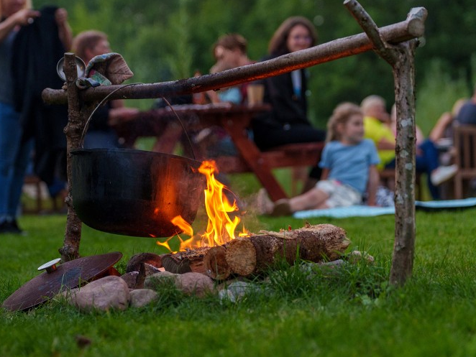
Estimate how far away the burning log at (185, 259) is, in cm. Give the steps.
Opposite edges: (161, 261), (203, 260)
Physical size: about 21.0 cm
Apparent size = sqrt((203 - 161)^2 + (261 - 260)^2) = 42 px
Focal length: about 820 px
Distance from the camera = focal length * physical size / apparent size = 820 * 21.0 / 42 = 410.0 cm
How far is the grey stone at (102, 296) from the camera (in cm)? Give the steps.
Opposite edges: (69, 297), (129, 291)
Physical size: about 25.6 cm
Apparent size = sqrt((129 - 69)^2 + (297 - 291)^2) = 60 px
Distance from the camera = focal length * physical size / apparent size = 820 * 25.6 / 60 = 349.9 cm
